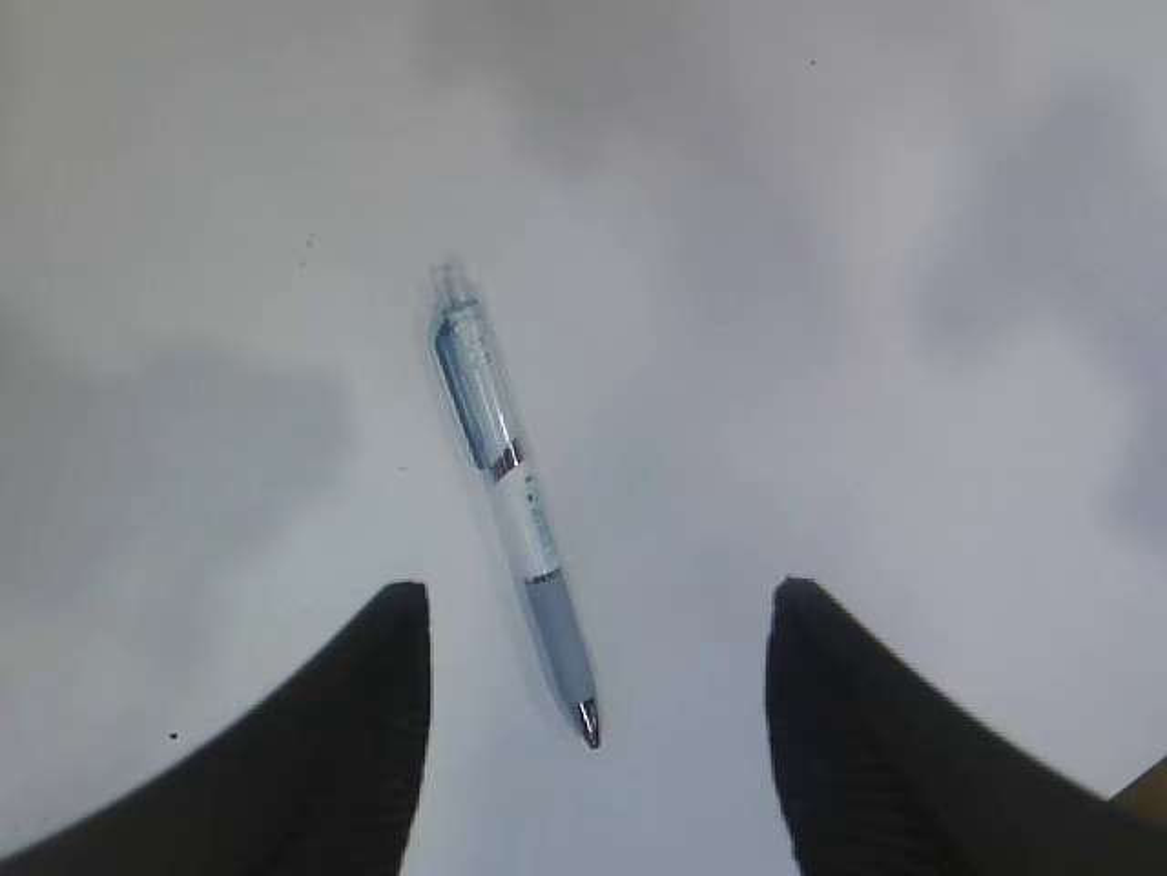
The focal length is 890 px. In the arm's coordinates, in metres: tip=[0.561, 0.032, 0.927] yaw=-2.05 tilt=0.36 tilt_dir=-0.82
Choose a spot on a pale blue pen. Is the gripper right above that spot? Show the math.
Pale blue pen: at (464, 342)
Going straight down, the gripper lands at: (534, 502)
Offset right in the image ≈ -0.020 m
Offset up in the image ≈ 0.046 m
Image right, in the arm's axes = (cos(yaw), sin(yaw)) = (cos(-2.05), sin(-2.05)) = (-0.461, -0.887)
Image up, in the arm's axes = (-sin(yaw), cos(yaw)) = (0.887, -0.461)
Move = offset right · image right + offset up · image up = -0.020 · (-0.461, -0.887) + 0.046 · (0.887, -0.461) = (0.050, -0.003) m
Target = tip + move = (0.561, 0.032) + (0.050, -0.003) = (0.611, 0.029) m
Length of the move = √(0.050² + (-0.003)²) = 0.050 m
Lined up (within 0.02 m)? 0.050 ≥ 0.02, so no
